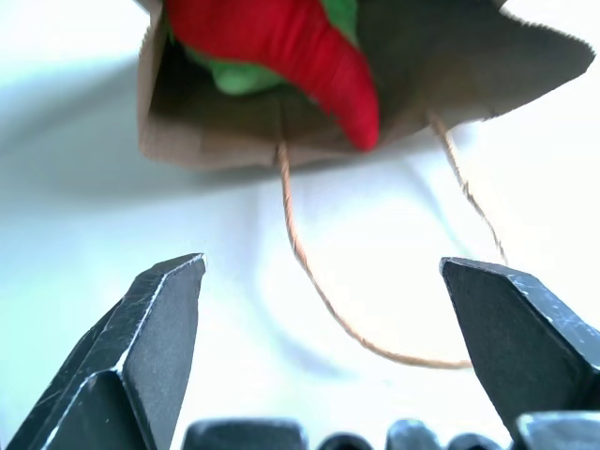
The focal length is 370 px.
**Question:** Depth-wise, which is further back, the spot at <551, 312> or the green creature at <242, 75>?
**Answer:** the green creature at <242, 75>

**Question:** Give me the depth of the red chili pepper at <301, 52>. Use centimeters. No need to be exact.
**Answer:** ~14 cm

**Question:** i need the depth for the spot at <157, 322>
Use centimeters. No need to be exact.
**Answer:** ~7 cm

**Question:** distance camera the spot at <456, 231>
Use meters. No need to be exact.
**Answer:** ~0.17 m

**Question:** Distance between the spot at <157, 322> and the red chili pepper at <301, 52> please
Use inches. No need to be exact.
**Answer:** ~5 in

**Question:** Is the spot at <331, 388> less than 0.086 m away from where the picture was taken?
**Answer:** no

